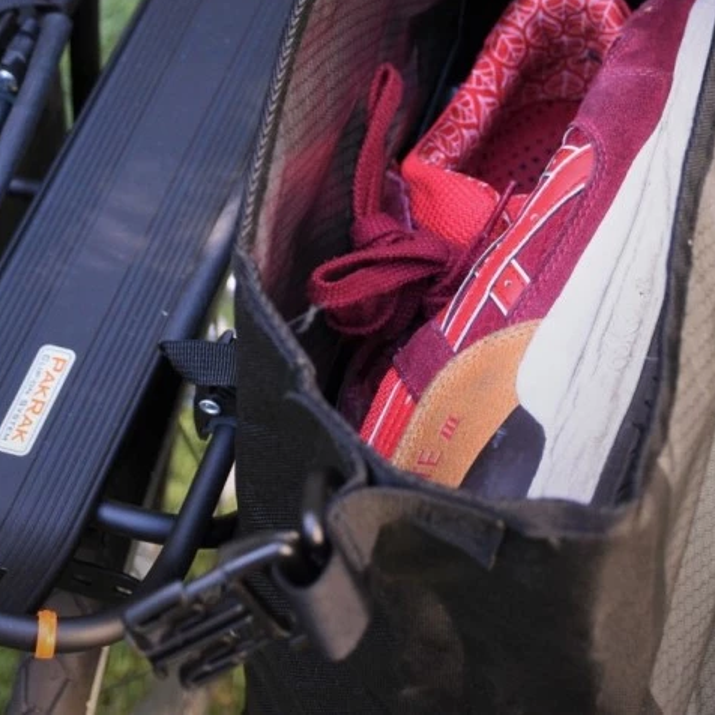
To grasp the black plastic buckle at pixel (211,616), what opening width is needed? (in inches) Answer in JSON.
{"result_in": 1.1}

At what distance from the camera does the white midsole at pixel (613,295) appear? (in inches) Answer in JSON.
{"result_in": 28.7}

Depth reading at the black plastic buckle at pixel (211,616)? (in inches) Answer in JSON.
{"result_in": 25.2}

